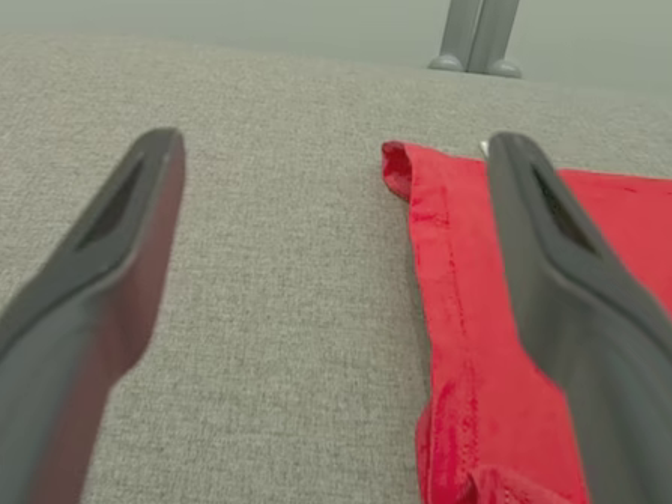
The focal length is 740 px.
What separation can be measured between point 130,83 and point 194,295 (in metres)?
0.176

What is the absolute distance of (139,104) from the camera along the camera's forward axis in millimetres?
382

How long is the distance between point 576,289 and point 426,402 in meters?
0.183

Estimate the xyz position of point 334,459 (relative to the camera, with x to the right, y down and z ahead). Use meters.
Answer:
(0.000, 0.062, 0.238)

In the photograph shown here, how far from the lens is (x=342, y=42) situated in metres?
0.780

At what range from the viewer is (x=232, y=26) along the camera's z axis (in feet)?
2.502

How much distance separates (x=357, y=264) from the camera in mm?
302

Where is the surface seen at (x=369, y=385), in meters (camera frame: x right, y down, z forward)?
(0.012, 0.043, 0.259)

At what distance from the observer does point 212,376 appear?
0.835 feet

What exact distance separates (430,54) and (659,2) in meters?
0.251

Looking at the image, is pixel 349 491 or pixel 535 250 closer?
pixel 535 250

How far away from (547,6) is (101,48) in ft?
1.699

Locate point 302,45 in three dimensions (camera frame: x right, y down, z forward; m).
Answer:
(-0.034, -0.227, 0.782)

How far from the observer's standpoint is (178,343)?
262 mm

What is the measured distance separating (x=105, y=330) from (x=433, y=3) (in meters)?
0.743

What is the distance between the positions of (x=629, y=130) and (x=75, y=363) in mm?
408

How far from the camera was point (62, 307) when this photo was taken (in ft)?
0.252

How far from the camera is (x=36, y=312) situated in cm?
7.6

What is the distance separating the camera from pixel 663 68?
81.8 cm
